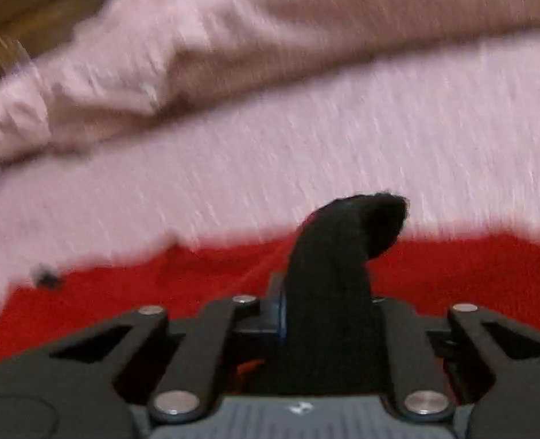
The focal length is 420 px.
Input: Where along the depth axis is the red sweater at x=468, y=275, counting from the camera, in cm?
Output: 21.2 centimeters
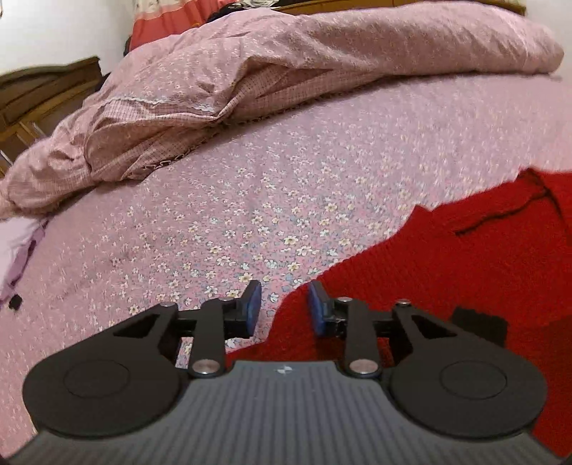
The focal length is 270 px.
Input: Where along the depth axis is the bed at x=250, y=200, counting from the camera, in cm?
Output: 28.4 centimeters
